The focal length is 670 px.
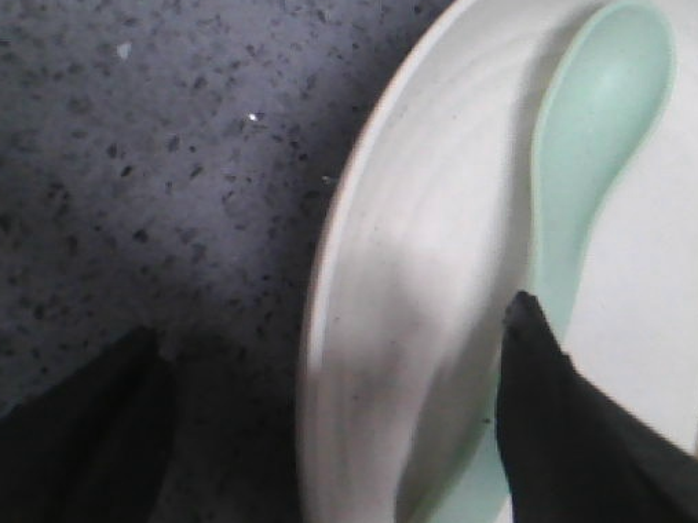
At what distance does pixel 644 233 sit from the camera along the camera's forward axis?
0.210 metres

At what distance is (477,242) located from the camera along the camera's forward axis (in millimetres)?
176

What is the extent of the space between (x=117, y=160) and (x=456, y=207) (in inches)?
3.24

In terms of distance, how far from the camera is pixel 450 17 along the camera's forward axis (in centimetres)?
14.4

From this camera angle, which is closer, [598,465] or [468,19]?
[598,465]

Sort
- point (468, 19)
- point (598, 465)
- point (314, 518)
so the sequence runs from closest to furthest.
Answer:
point (598, 465) → point (314, 518) → point (468, 19)

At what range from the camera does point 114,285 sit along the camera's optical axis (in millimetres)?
137

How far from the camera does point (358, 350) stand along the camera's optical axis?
153mm

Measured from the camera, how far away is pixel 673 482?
2.91 inches

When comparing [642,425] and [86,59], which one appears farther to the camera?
[86,59]

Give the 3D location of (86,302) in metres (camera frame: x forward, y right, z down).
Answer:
(0.134, -0.052, 0.008)

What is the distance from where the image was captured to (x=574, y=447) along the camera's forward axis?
0.089m

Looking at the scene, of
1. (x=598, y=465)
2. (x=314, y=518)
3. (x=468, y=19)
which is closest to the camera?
(x=598, y=465)

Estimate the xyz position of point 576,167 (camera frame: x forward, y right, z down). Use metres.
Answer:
(0.177, 0.060, -0.025)

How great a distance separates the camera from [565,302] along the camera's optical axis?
181 mm

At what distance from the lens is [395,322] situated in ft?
0.537

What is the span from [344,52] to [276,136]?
3.0cm

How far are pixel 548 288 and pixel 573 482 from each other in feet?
0.304

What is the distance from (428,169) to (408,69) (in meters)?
0.032

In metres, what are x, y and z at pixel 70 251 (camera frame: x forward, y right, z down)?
(0.134, -0.055, -0.002)

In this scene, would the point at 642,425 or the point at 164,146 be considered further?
the point at 164,146

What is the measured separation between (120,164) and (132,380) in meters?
0.058

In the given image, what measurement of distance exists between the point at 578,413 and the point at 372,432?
76mm
